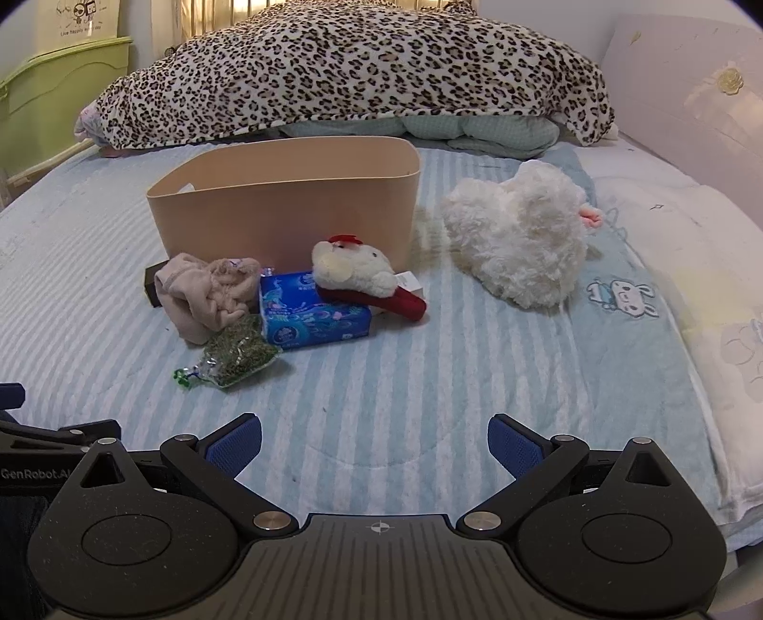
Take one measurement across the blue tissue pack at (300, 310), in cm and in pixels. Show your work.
True span ≈ 7.9 cm
Opposite edges: (259, 315), (353, 304)
Span in the image = √((353 − 259)² + (315 − 304)²) = 95 px
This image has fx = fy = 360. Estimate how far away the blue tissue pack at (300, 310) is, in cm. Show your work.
Depth = focal length × true span ÷ span in the image = 360 × 7.9 ÷ 95 = 29.9 cm
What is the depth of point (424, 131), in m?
0.757
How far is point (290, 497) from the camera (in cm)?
21.5
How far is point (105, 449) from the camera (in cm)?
7.0
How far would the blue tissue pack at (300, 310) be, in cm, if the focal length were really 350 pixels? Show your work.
Depth = focal length × true span ÷ span in the image = 350 × 7.9 ÷ 95 = 29.1 cm
